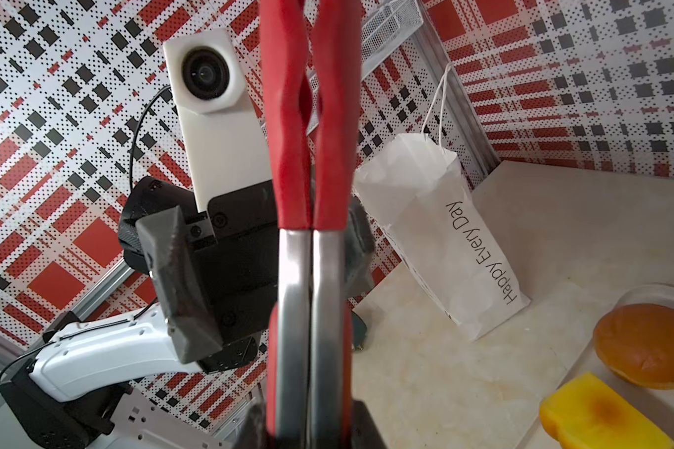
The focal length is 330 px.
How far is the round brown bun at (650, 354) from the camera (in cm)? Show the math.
Physical size ~ 8.9 cm
Edge pixels: (641, 386), (664, 306)
Apparent size = sqrt((664 - 641)**2 + (386 - 306)**2) = 83 px
Distance = focal length * physical size / apparent size = 330 * 8.9 / 83 = 35.4 cm
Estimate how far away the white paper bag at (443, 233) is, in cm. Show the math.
Physical size ~ 11.4 cm
Edge pixels: (405, 262), (475, 210)
Apparent size = sqrt((475 - 405)**2 + (262 - 210)**2) = 87 px
Distance = focal length * physical size / apparent size = 330 * 11.4 / 87 = 43.2 cm
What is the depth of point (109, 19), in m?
0.552
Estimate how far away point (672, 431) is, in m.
0.343
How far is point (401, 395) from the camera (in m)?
0.565
